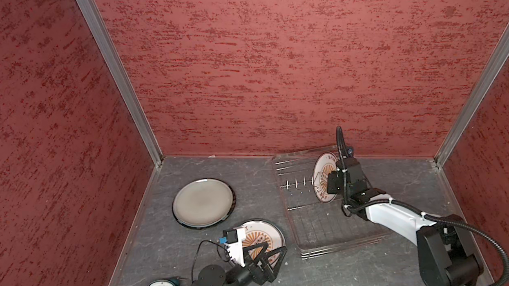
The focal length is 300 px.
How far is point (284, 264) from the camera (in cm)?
94.2
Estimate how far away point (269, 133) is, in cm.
118.0
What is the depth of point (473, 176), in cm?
108.3
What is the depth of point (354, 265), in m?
0.95
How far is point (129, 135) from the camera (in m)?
1.07
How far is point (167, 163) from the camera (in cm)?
122.5
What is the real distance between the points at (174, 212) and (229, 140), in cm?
36.9
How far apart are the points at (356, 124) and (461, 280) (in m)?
0.75
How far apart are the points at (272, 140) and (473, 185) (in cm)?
77.6
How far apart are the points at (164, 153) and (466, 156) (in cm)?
123.0
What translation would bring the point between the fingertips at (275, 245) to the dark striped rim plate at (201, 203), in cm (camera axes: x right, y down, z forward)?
-27.6, -9.3, 28.3
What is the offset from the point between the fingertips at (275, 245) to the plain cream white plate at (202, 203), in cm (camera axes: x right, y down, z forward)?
-27.3, -9.4, 28.5
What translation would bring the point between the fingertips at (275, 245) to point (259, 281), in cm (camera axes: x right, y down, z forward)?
-3.4, 6.8, -8.1
